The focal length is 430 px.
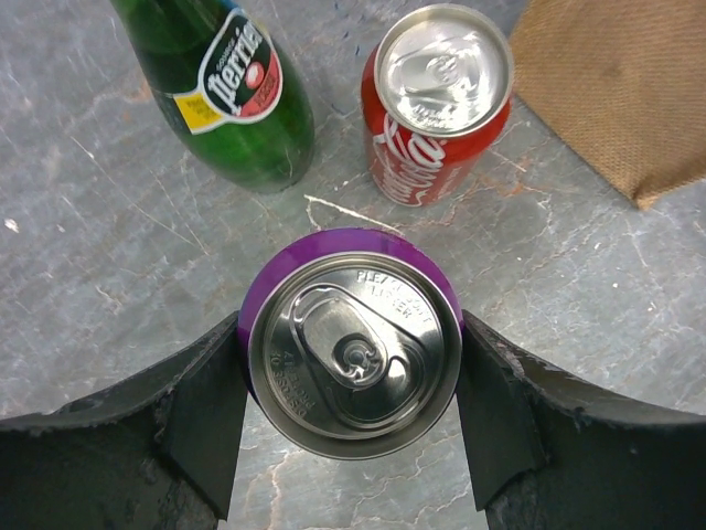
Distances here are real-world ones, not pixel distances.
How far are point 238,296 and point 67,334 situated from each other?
0.117m

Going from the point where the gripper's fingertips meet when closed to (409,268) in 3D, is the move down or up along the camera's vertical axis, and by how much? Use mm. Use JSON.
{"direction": "up", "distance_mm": 18}

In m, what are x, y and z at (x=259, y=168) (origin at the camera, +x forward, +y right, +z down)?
(0.220, -0.051, -0.049)

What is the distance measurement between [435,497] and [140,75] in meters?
0.338

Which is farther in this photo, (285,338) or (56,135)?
(56,135)

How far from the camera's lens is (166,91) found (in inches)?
6.36

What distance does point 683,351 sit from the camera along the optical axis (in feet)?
0.872

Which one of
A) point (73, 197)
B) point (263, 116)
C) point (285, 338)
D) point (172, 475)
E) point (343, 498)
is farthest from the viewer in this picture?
point (73, 197)

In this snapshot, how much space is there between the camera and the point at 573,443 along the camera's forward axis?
0.061 m

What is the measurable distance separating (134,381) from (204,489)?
2.9 centimetres

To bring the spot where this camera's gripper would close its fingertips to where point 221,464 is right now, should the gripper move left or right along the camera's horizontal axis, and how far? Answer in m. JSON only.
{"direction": "left", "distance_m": 0.032}

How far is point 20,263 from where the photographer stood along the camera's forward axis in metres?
0.285

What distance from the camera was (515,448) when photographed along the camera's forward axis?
84mm

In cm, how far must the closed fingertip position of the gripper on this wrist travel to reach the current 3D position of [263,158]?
10.5

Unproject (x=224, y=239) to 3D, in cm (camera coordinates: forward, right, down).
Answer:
(28.1, -8.9, -1.6)

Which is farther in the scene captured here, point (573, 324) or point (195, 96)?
point (573, 324)

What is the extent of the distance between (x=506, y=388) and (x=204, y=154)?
17.1 cm

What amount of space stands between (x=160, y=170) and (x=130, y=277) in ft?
0.242

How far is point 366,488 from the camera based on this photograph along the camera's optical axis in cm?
26.7

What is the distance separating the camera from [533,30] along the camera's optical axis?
234mm

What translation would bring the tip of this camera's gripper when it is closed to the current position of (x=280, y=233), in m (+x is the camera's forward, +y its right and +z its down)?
(0.131, -0.049, -0.039)

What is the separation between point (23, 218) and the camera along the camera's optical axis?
28.7cm

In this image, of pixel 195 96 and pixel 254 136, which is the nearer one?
pixel 195 96

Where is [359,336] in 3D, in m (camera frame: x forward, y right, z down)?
(0.106, 0.000, 0.018)

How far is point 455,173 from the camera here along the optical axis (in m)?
0.200

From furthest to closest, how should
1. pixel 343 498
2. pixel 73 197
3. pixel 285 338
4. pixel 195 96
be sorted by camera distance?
1. pixel 73 197
2. pixel 343 498
3. pixel 195 96
4. pixel 285 338

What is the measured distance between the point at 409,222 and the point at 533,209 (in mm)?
80
